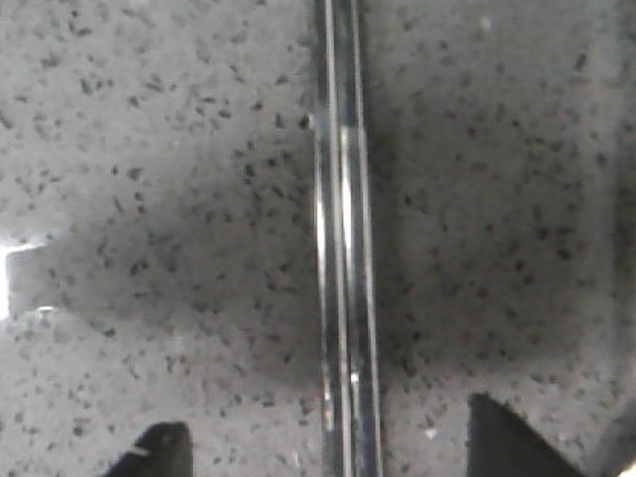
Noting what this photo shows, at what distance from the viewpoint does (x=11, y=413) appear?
0.504 ft

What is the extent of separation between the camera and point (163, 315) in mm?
153

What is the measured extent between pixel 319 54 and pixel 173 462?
82mm

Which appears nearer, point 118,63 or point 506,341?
point 118,63

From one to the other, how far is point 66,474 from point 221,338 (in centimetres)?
4.4

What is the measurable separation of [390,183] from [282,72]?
0.100ft

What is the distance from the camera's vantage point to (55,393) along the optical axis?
15.4 centimetres

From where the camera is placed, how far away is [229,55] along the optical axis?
14.5 centimetres

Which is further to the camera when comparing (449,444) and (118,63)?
(449,444)

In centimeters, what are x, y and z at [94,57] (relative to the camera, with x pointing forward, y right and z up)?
(14.2, -4.1, 3.3)

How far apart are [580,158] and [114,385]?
0.107 m

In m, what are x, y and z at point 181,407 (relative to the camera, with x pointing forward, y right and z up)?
(0.158, -0.029, -0.036)

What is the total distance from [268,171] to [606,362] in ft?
0.286

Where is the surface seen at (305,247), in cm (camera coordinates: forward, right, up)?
(15.5, -0.3, -0.2)

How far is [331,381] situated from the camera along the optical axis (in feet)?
0.526

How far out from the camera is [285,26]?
0.145 metres

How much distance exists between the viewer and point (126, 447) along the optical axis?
15.8cm

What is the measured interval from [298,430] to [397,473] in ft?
0.084

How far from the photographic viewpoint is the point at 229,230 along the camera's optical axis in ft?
0.497

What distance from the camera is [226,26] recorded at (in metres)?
0.144

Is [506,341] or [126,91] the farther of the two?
[506,341]
